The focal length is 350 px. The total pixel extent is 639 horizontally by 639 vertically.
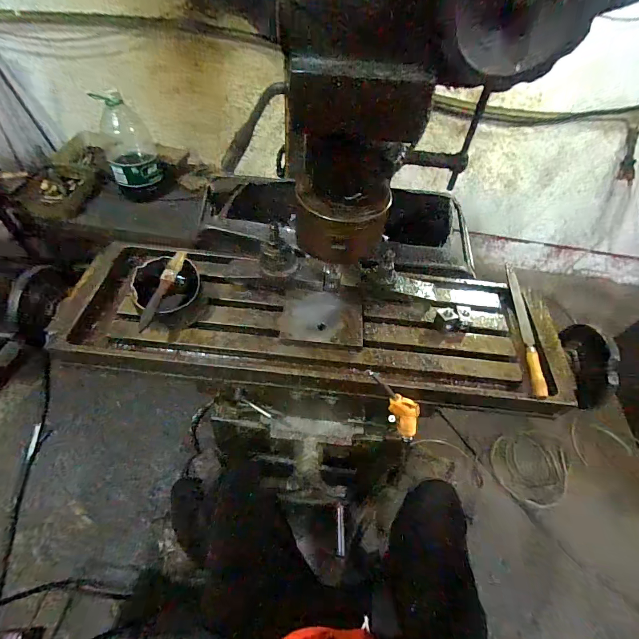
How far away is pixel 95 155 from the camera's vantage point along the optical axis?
1437 millimetres

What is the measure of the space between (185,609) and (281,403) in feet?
1.68

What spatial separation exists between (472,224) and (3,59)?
220.3cm

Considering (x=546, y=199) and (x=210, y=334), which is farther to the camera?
(x=546, y=199)

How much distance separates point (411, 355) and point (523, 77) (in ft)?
1.22

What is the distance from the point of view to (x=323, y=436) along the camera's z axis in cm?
64.6

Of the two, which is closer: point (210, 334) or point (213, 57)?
point (210, 334)

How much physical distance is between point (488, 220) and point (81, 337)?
179.9 cm

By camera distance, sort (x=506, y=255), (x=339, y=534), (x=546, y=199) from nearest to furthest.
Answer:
(x=339, y=534), (x=546, y=199), (x=506, y=255)

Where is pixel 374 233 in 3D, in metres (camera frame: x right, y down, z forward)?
(0.089, -0.139, 0.562)

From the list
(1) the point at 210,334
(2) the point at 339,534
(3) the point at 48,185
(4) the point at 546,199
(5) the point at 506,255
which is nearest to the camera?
(1) the point at 210,334

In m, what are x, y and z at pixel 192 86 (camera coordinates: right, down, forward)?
(-0.554, -1.010, 1.510)

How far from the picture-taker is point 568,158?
147.4 centimetres

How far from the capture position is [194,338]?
0.53 metres

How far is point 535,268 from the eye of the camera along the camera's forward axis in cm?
196.0

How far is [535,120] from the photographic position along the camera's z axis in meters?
1.38

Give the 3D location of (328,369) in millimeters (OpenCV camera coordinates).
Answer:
(14, 78, 543)

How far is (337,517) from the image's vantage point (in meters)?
0.61

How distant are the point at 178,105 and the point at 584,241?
208.4 cm

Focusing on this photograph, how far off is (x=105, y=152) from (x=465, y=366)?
62.11 inches

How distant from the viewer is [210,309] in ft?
1.81

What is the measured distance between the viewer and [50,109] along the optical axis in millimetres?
1598

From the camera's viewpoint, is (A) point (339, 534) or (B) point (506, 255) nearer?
(A) point (339, 534)
